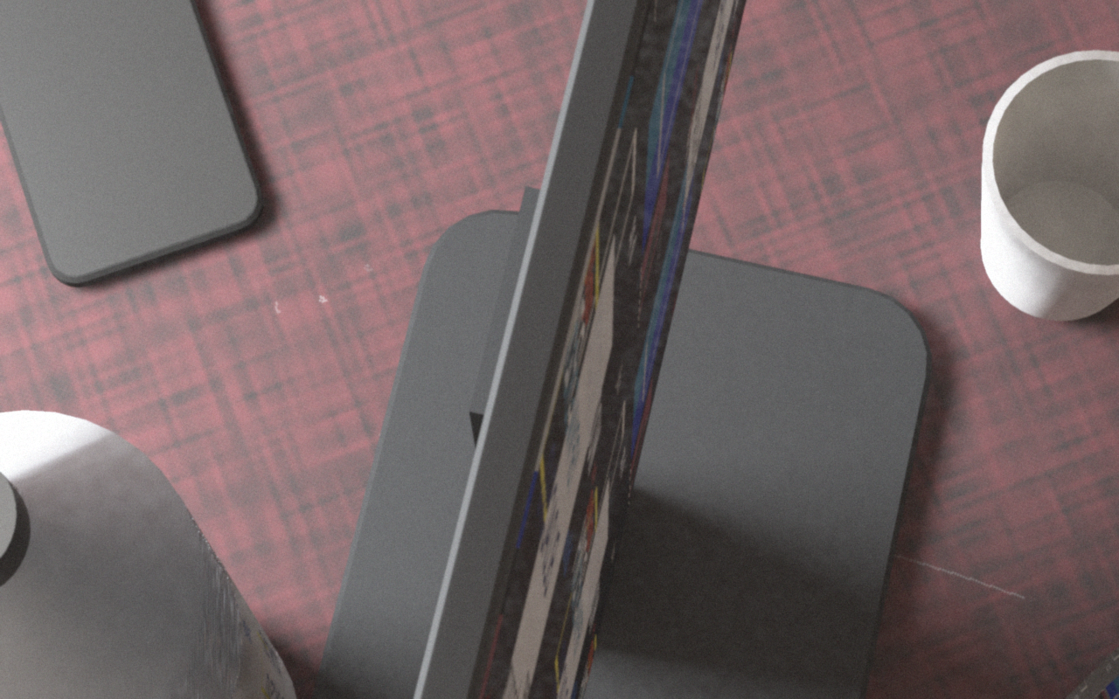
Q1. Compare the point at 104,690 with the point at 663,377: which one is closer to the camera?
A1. The point at 104,690

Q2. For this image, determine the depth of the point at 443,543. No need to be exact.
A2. 900 mm

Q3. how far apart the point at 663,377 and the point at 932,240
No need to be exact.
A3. 104 mm

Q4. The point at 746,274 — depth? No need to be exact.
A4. 924 mm

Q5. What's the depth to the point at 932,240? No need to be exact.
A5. 937 mm

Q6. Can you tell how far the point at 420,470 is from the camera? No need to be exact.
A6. 907 mm

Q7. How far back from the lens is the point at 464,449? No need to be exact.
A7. 909 mm

